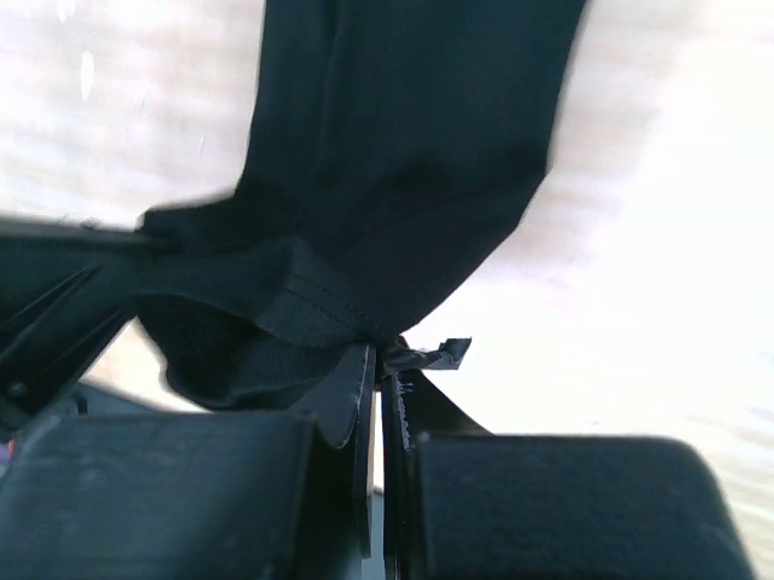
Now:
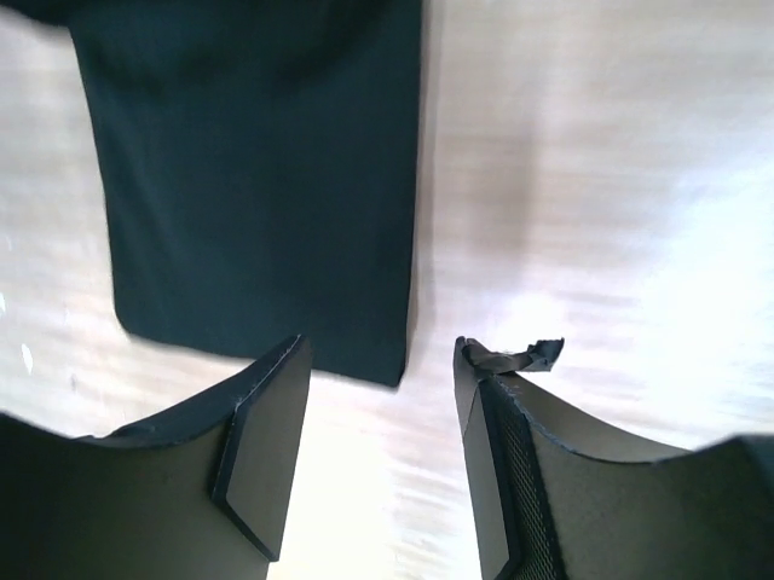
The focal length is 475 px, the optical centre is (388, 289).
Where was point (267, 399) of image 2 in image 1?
on the gripper
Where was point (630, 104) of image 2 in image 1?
out of view
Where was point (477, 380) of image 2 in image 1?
on the gripper
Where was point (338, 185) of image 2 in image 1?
out of view
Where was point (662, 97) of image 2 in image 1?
out of view
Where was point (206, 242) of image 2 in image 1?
out of view
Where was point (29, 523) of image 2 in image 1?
on the gripper
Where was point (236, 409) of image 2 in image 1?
on the gripper
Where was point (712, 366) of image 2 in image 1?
out of view
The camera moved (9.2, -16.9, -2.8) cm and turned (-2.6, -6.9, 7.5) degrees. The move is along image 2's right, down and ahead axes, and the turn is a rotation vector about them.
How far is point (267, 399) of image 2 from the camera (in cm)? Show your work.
Match in image 1: it moves with the camera, so can't triangulate
Depth by eye ≈ 9.7 cm
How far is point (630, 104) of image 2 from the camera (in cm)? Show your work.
Match in image 1: out of view, so can't triangulate
Depth by eye ≈ 16.0 cm
